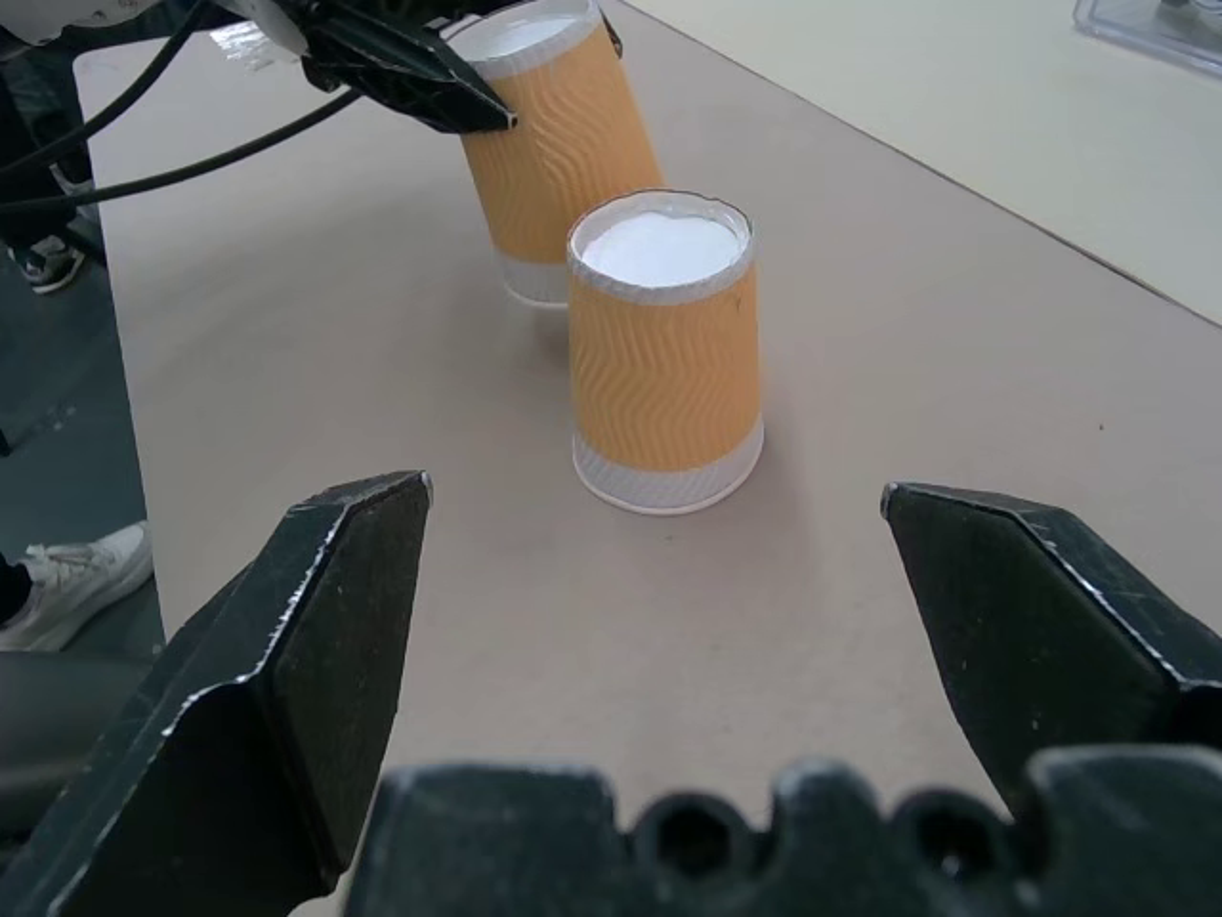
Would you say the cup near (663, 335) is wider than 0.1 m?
nope
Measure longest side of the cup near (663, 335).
0.107 m
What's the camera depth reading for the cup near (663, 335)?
0.219 m
